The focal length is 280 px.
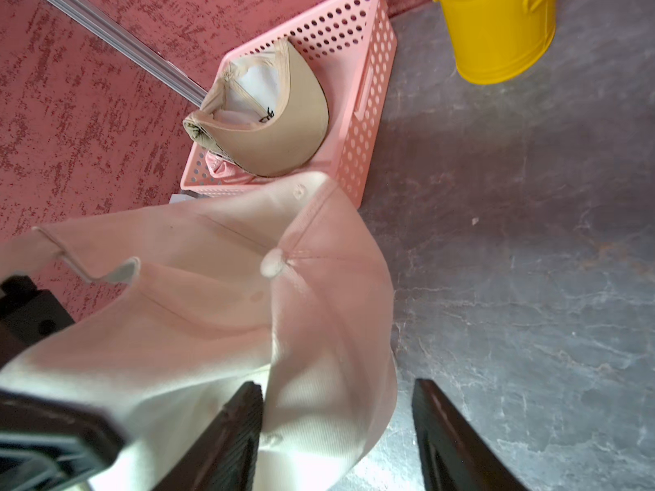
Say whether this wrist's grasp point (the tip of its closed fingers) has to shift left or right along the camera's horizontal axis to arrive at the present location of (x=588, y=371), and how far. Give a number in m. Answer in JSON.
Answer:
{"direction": "right", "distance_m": 0.188}

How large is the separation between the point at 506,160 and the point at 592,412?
201 mm

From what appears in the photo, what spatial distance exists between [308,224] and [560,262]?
8.64 inches

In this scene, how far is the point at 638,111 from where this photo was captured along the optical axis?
0.700 ft

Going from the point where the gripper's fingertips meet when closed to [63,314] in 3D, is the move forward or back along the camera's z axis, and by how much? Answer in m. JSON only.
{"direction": "forward", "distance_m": 0.049}

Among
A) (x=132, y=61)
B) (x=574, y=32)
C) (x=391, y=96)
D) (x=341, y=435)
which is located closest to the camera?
(x=341, y=435)

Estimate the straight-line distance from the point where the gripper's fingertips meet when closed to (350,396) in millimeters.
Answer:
9

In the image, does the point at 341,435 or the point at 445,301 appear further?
the point at 445,301

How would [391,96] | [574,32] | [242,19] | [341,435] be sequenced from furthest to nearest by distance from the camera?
[242,19]
[391,96]
[574,32]
[341,435]

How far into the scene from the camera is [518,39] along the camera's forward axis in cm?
24.2

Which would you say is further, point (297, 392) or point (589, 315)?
point (589, 315)

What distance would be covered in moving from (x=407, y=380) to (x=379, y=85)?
32.4cm

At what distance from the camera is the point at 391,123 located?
0.35 metres

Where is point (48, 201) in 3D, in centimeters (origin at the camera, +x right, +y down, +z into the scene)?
(-55.8, -8.2, 56.2)

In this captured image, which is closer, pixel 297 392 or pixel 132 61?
pixel 297 392

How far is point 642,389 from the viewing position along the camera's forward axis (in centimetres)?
18.1

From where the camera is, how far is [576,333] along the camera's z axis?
20.6 cm

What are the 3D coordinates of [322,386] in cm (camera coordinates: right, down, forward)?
(-0.2, 4.7, 10.0)

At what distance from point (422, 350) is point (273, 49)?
451mm

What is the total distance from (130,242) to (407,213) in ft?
0.84

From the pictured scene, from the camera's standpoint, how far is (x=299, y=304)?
0.11 metres

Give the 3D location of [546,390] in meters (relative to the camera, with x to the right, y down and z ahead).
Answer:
(0.168, 0.103, 0.209)

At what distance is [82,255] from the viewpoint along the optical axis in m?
0.13

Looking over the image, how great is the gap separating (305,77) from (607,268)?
0.40 meters

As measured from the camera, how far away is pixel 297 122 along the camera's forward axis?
1.364 feet

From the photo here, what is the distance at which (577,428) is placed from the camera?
0.20m

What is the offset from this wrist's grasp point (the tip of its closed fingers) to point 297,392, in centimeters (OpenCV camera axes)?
(-1.3, 0.0, 0.3)
